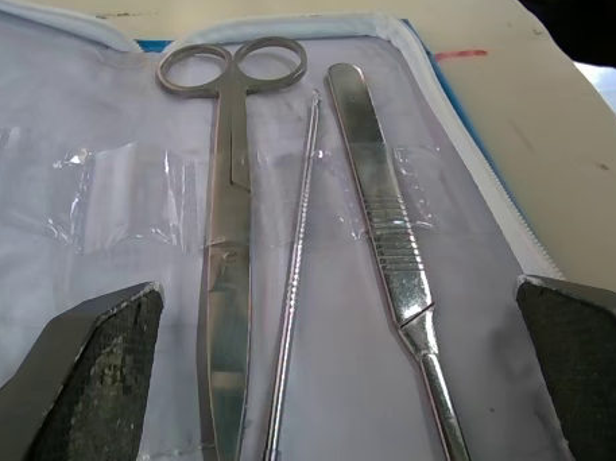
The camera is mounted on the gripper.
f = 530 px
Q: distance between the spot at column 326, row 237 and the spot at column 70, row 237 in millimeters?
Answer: Approximately 54 mm.
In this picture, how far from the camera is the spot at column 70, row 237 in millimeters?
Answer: Approximately 110 mm.
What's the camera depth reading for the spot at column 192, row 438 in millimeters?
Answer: Approximately 85 mm.
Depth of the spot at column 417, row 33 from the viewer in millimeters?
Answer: Approximately 171 mm.
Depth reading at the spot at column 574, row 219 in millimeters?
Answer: Approximately 117 mm.
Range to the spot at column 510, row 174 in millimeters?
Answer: Approximately 126 mm.
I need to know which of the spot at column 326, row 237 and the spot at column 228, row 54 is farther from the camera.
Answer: The spot at column 228, row 54.
